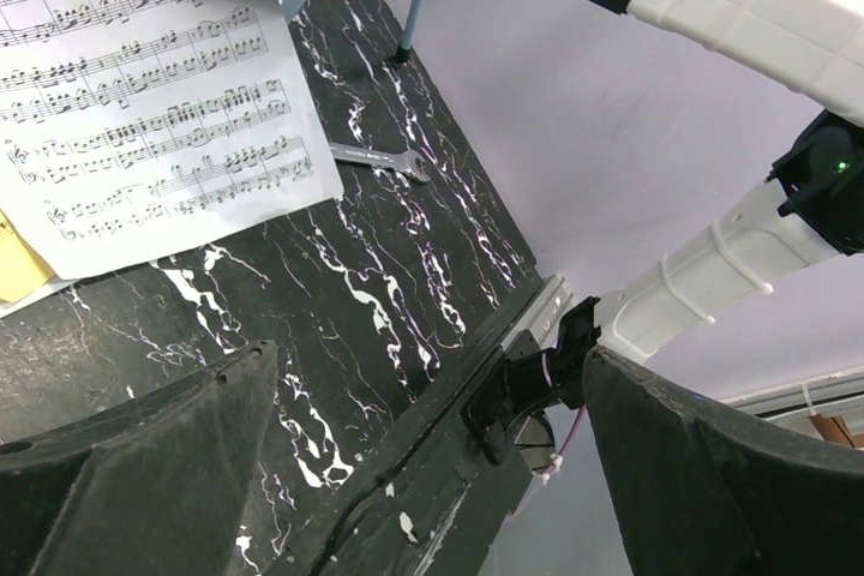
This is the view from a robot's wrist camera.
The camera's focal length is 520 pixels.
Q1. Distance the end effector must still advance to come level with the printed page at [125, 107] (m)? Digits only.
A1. 0.228

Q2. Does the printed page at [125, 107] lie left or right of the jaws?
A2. left

